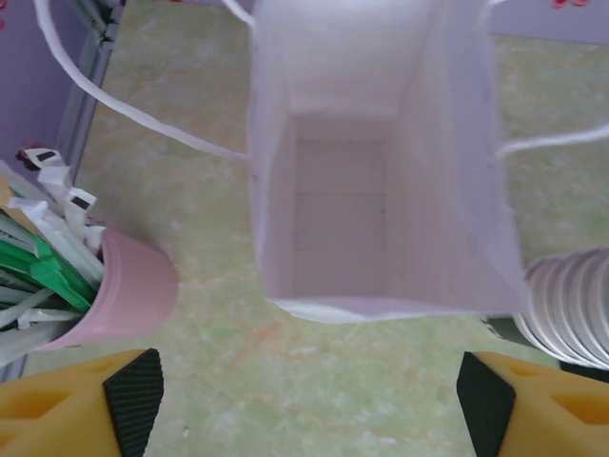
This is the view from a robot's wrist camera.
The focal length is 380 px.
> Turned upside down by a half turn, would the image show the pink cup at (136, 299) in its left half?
no
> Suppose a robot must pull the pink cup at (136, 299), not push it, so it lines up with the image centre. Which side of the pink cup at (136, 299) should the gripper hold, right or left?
right
